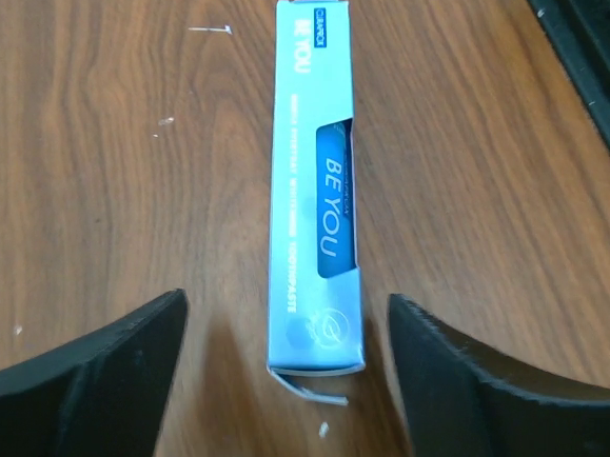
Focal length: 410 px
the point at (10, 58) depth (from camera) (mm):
232
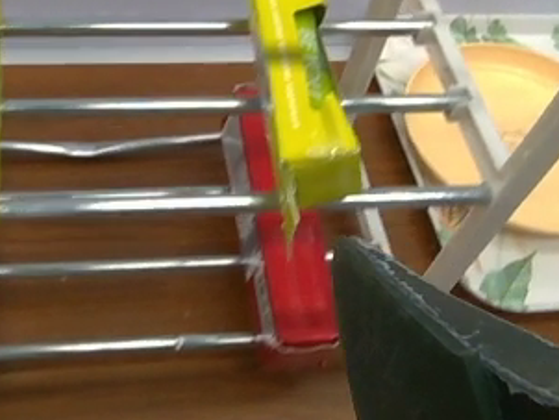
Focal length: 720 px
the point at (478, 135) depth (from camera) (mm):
374
